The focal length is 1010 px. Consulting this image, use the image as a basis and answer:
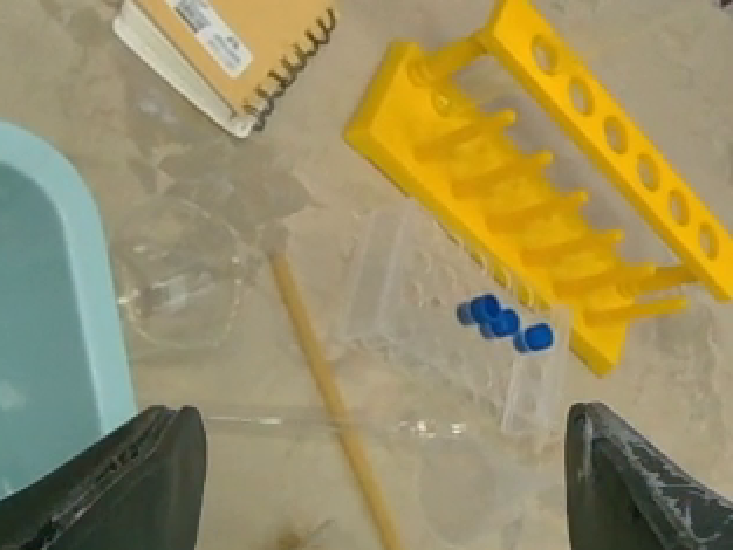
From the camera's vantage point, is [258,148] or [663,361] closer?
[258,148]

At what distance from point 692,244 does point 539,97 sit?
0.449ft

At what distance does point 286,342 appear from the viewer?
0.484 meters

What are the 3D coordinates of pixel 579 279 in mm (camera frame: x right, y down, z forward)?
(130, 3, 602)

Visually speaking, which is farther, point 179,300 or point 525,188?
point 525,188

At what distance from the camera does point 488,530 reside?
54.4 centimetres

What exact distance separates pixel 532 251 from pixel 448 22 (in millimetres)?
150

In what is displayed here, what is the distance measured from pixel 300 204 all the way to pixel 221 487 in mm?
145

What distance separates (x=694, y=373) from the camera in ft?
2.333

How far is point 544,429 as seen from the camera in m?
0.592

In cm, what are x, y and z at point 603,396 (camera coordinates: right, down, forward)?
(15.2, 7.8, 63.6)

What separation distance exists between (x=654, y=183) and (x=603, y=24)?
217mm

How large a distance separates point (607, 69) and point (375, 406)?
0.345 metres

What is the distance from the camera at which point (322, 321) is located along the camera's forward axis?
501mm

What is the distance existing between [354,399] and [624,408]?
227 millimetres

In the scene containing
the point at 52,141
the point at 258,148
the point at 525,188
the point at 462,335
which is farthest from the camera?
the point at 525,188

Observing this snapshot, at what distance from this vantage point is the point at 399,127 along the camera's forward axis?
21.47 inches

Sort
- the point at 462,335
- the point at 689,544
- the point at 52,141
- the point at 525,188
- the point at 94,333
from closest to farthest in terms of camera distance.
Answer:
the point at 689,544 < the point at 94,333 < the point at 52,141 < the point at 462,335 < the point at 525,188

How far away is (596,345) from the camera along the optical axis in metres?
0.620

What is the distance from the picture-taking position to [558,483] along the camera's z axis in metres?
0.591

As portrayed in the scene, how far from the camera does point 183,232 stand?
46.0 centimetres

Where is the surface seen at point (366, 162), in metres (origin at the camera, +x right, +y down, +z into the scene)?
(0.001, -0.061, 0.543)

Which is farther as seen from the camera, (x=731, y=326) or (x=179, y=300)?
(x=731, y=326)
